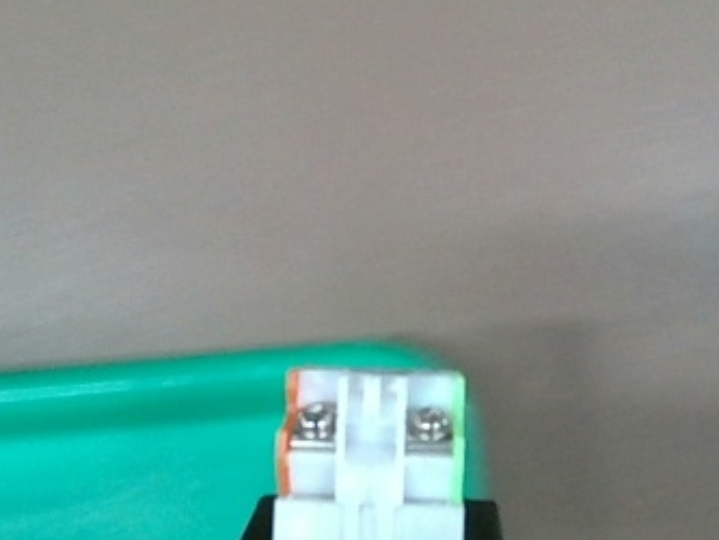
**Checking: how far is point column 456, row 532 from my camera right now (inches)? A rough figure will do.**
5 inches from the camera.

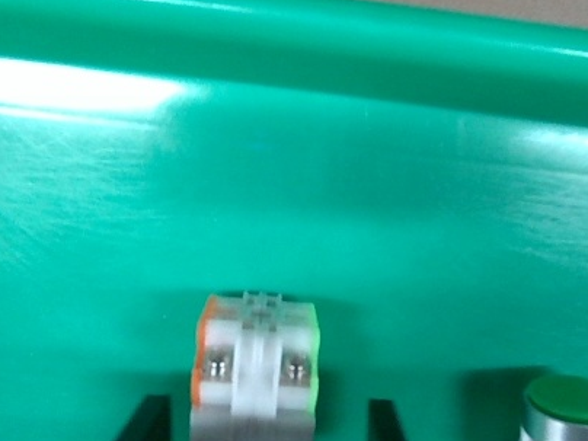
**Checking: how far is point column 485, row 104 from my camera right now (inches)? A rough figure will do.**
6 inches from the camera.

